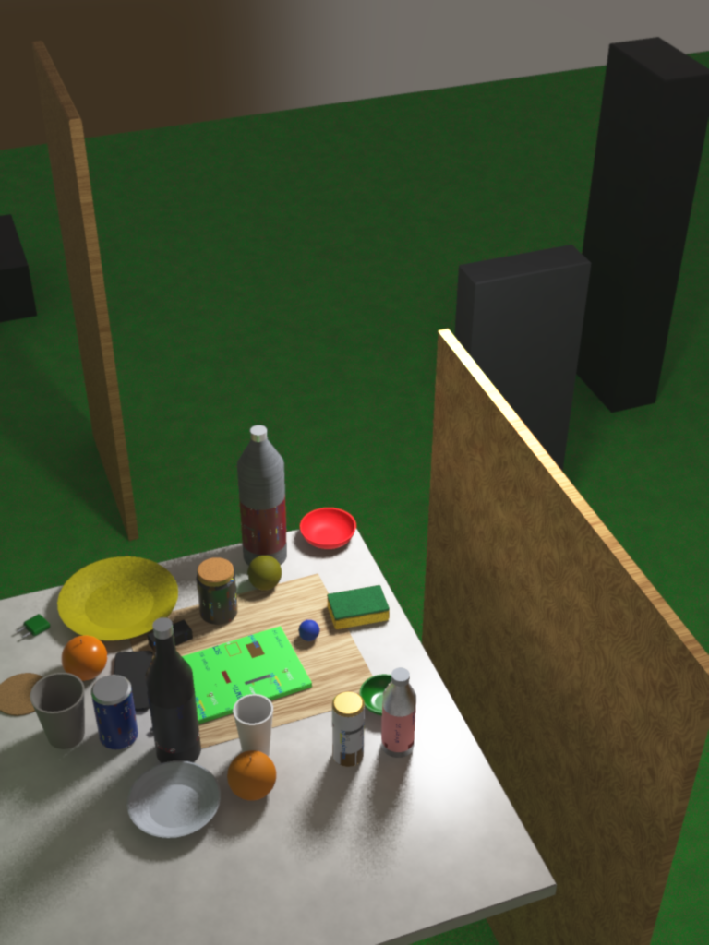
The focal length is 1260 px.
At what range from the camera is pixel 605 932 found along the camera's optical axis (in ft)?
7.444

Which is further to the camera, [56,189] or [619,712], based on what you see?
[56,189]

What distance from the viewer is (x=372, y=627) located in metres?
2.360

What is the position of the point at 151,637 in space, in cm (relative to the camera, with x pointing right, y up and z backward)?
(-37.1, -30.2, -230.2)

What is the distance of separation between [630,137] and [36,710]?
2.791 meters

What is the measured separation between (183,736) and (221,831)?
0.164 metres

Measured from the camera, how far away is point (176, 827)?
2.005 metres

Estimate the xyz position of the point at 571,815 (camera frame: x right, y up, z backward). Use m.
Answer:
(0.397, -0.627, -2.299)

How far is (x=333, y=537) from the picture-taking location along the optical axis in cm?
255.2

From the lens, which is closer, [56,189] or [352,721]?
[352,721]

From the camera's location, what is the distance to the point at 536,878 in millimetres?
1940

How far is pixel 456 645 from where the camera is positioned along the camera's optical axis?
106.73 inches

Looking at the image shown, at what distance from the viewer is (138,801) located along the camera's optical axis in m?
2.032

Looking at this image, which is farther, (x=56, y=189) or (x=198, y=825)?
(x=56, y=189)

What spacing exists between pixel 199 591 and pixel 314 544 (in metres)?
0.286

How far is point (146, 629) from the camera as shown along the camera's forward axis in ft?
7.614

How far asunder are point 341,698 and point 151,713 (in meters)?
0.308
